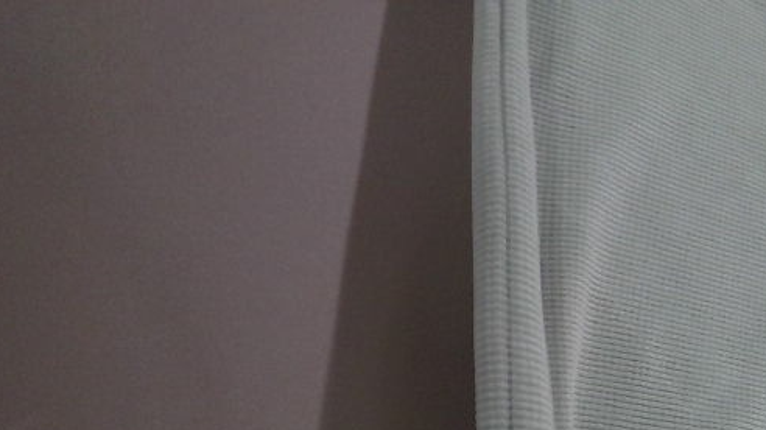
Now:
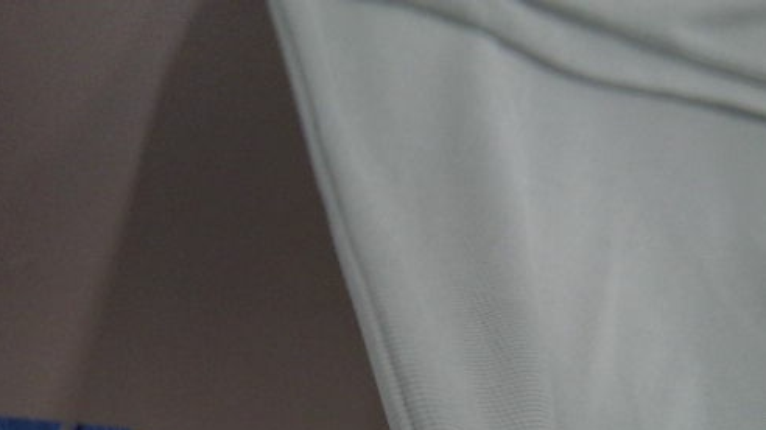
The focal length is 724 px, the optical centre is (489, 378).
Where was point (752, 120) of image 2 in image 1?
out of view
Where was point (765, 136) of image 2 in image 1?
out of view
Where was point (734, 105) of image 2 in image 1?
out of view
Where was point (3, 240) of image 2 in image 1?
[17, 365]
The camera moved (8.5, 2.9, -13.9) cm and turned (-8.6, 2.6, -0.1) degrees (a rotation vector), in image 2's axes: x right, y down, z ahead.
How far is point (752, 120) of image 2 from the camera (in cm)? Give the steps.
Same point in image 1: out of view, so can't triangulate
Depth ≈ 45.5 cm
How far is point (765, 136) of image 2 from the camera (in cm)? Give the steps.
Same point in image 1: out of view, so can't triangulate
Depth ≈ 46.0 cm
